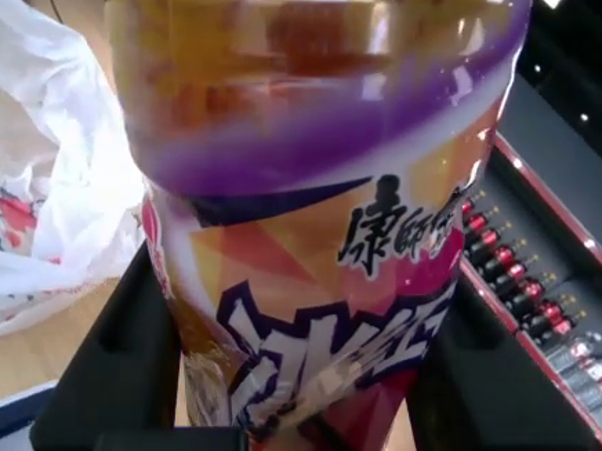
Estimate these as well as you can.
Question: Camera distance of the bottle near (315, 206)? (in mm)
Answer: 62 millimetres.

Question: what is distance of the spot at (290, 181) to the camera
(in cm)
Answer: 6.0 centimetres.

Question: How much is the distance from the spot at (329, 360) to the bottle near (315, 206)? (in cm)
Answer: 2.9 centimetres.

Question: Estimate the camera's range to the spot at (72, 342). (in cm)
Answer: 31.3 centimetres.

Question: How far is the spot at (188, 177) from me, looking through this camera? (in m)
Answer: 0.062 metres.

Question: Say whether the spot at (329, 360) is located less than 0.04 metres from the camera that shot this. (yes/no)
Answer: No.

